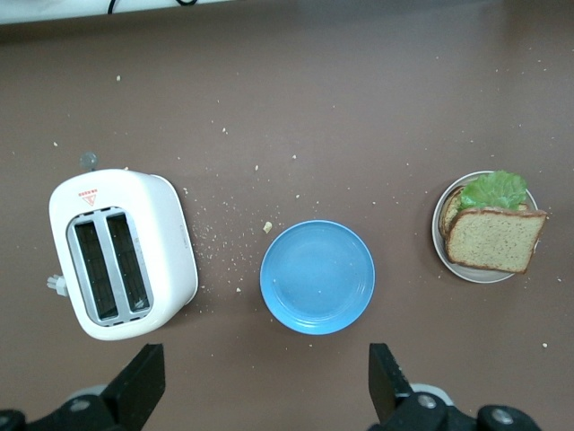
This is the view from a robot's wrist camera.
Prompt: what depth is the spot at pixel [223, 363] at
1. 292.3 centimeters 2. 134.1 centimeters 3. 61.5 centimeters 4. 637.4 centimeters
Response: 3. 61.5 centimeters

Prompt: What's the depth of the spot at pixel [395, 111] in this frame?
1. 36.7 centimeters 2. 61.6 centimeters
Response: 2. 61.6 centimeters

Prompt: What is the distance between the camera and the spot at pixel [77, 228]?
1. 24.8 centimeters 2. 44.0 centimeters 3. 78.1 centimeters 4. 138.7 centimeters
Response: 2. 44.0 centimeters

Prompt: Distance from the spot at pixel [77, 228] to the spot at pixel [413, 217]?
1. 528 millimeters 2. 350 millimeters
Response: 1. 528 millimeters

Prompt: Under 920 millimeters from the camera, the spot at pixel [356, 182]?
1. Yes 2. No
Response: 1. Yes

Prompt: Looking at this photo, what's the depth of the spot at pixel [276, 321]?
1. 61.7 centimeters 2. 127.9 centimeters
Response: 1. 61.7 centimeters

